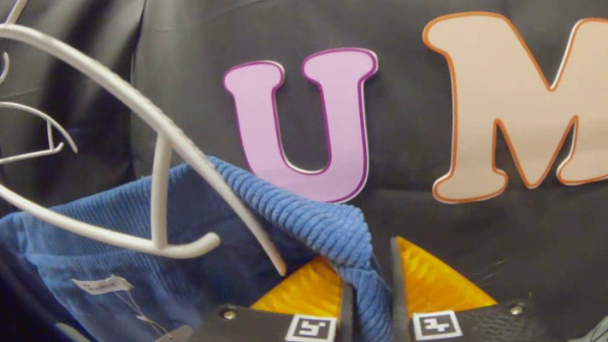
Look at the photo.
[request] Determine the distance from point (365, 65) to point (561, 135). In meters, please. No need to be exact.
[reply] around 0.32 m
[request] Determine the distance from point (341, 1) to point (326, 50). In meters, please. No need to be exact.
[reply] around 0.10 m
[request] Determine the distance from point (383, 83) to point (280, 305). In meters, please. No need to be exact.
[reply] around 0.36 m
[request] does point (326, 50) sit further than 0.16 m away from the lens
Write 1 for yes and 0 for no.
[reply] 1
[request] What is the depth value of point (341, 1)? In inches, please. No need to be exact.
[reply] around 14 in
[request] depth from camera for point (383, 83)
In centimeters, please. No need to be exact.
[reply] around 36 cm
